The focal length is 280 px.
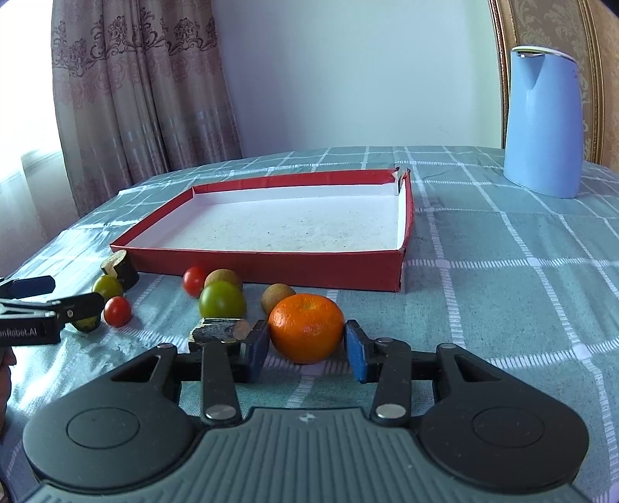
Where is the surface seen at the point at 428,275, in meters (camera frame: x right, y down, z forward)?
(0.097, 0.014, 0.215)

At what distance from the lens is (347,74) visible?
0.971 meters

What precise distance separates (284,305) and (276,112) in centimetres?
127.9

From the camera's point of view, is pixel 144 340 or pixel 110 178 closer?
pixel 144 340

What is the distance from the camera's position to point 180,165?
1.096 meters

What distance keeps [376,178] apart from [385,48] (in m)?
0.867

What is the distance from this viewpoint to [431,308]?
184 mm

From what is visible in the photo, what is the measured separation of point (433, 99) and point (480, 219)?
2.774 ft

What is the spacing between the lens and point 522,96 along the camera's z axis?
0.295m

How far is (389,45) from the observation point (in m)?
0.830

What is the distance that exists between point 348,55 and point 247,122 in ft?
1.997

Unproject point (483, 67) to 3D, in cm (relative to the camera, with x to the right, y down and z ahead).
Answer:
(61.4, -65.8, 70.2)

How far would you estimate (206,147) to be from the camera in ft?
4.154

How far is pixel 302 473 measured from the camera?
40mm

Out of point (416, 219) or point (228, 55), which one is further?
point (228, 55)

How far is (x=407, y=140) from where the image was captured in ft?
3.316

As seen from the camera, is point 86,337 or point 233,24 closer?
point 86,337
